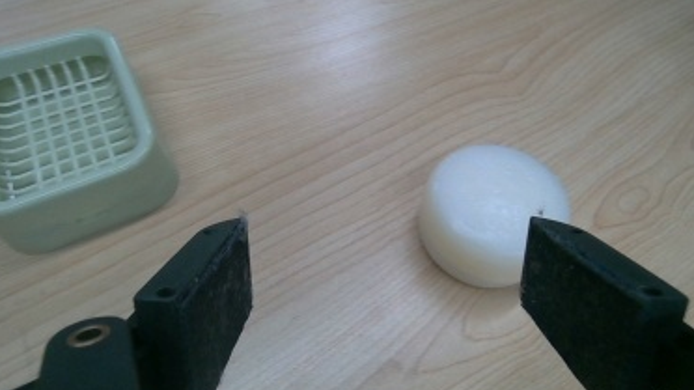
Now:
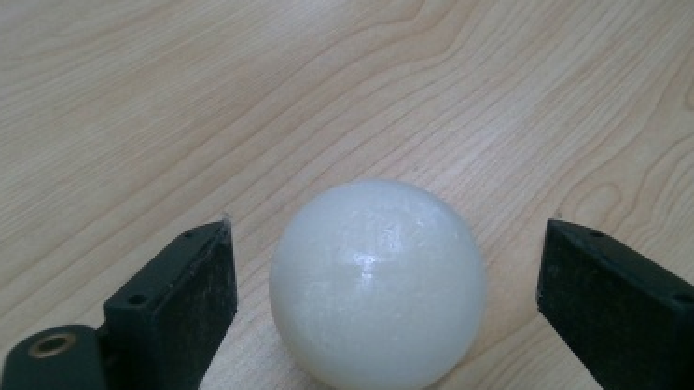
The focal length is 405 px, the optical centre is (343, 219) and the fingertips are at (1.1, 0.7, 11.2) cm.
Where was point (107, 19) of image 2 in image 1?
[283, 45]
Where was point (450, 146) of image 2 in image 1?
[527, 151]
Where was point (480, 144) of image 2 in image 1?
[548, 153]
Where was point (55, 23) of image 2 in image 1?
[246, 43]
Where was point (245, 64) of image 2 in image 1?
[382, 84]
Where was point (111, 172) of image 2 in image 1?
[286, 137]
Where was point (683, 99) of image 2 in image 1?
[690, 143]
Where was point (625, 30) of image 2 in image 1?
[648, 97]
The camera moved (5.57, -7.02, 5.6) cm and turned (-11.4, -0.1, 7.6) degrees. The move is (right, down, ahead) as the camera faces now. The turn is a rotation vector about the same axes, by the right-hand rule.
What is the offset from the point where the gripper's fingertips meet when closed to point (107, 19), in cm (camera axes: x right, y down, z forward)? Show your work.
Match in image 1: (283, 45)
Lens distortion: small
Corrected for the turn = (283, 45) rotated by (11.4, 0.1, -7.6) degrees = (246, -49)
Shift in x = 246 − 107 = 139 px
Pixels from centre = 246 − 343 = -97 px
Depth = (focal length × move right − pixels from centre × move ahead) / shift = (405 × 5.57 − (-97) × 5.6) / 139 = (2255.85 − (-543.2)) / 139 = 2799.05 / 139 = 20.1 cm
Right of the camera = (x − centre x) × depth / focal length = (107 − 343) × 20.1 / 405 = -11.7 cm
Down from the camera = (y − centre y) × depth / focal length = (19 − 219) × 20.1 / 405 = -9.9 cm
From the fingertips = (right, down, depth) − fingertips = (-11.7, -9.9, 20.1) − (1.1, 0.7, 11.2) = (-12.8, -10.6, 8.9) cm
Between the fingers? no
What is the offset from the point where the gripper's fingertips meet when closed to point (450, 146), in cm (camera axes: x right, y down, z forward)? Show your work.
Match in image 1: (527, 151)
Lens distortion: small
Corrected for the turn = (527, 151) rotated by (11.4, 0.1, -7.6) degrees = (523, 38)
Shift in y = 38 − 146 = -108 px
Pixels from centre = 38 − 219 = -181 px
Depth = (focal length × move down − pixels from centre × move ahead) / shift = (405 × (-7.02) − (-181) × 5.6) / (-108) = (-2843.1 − (-1013.6)) / (-108) = -1829.5 / (-108) = 16.9 cm
Right of the camera = (x − centre x) × depth / focal length = (450 − 343) × 16.9 / 405 = 4.5 cm
Down from the camera = (y − centre y) × depth / focal length = (146 − 219) × 16.9 / 405 = -3.0 cm
From the fingertips = (right, down, depth) − fingertips = (4.5, -3.0, 16.9) − (1.1, 0.7, 11.2) = (3.4, -3.7, 5.7) cm
Between the fingers? no
